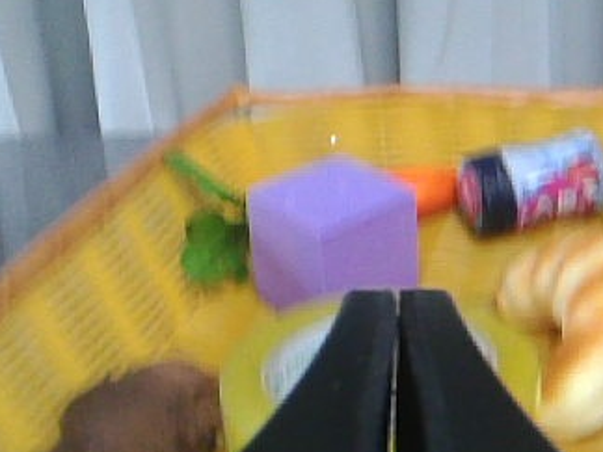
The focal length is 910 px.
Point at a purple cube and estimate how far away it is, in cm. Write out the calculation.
Location: (334, 226)
Endpoints: (252, 241), (415, 214)
Apparent size = √((415 - 252)² + (241 - 214)²) = 165 px
Real size ≈ 8.1 cm
Distance = focal length × real size / apparent size = 910 × 8.1 / 165 = 44.7 cm
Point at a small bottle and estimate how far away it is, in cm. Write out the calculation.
Location: (523, 185)
Endpoints: (525, 144), (542, 221)
Apparent size = √((542 - 525)² + (221 - 144)²) = 79 px
Real size ≈ 4.4 cm
Distance = focal length × real size / apparent size = 910 × 4.4 / 79 = 50.7 cm
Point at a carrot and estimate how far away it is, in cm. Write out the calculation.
Location: (432, 181)
Endpoints: (422, 166), (422, 216)
Apparent size = 216 - 166 = 50 px
Real size ≈ 3.1 cm
Distance = focal length × real size / apparent size = 910 × 3.1 / 50 = 56.4 cm
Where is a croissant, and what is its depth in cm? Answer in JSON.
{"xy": [594, 287], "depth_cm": 36.4}
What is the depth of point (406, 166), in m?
0.581
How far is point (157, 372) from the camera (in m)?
0.351
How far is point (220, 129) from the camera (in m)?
0.557
